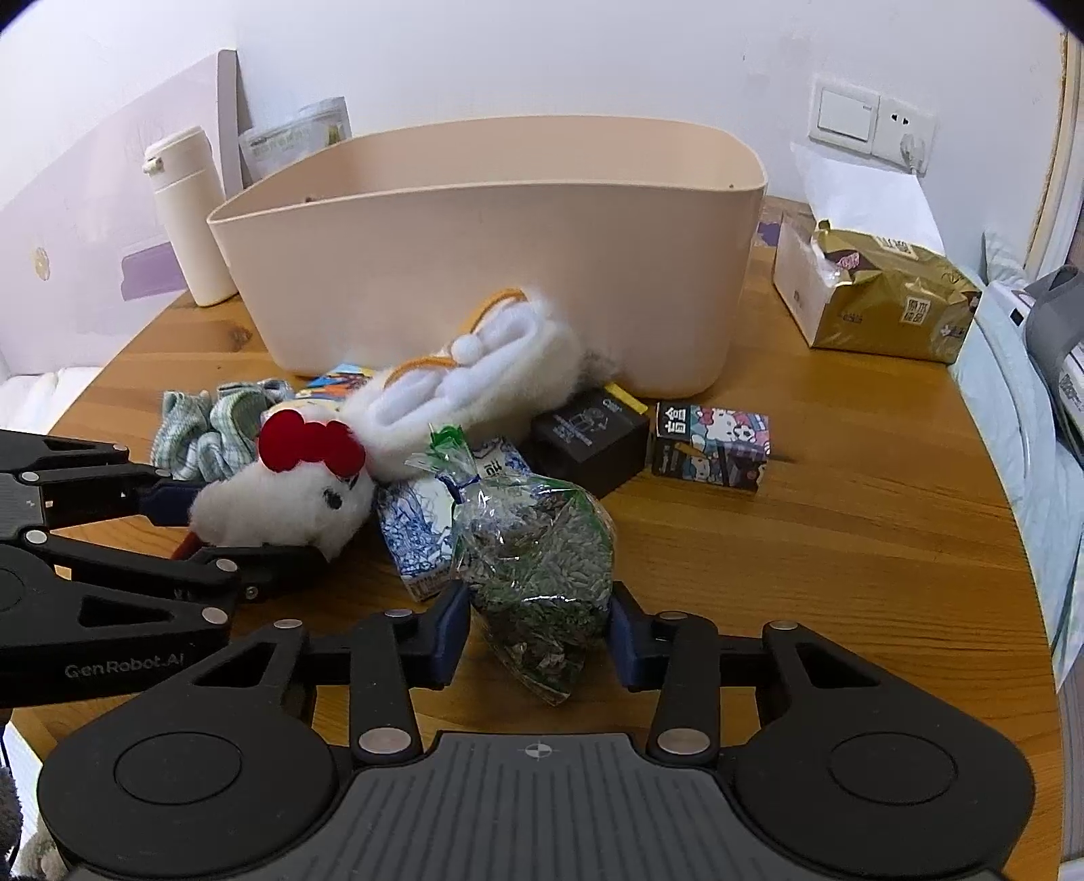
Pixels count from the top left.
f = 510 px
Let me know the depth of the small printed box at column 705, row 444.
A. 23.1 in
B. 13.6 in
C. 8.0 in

C.

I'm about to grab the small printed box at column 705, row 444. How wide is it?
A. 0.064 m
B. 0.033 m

B.

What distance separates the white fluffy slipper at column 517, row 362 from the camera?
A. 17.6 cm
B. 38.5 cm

A.

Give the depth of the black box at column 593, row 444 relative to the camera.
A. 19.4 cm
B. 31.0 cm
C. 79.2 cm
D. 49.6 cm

A.

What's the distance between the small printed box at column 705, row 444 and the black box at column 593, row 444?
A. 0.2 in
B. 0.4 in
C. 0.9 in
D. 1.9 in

D.

